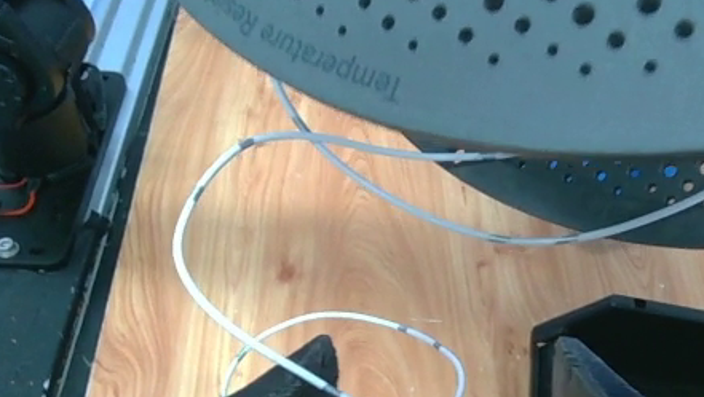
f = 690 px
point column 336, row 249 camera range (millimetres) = 516
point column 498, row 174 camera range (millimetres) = 139
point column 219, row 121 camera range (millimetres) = 605
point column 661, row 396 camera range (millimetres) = 427
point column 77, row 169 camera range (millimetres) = 552
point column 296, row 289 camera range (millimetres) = 493
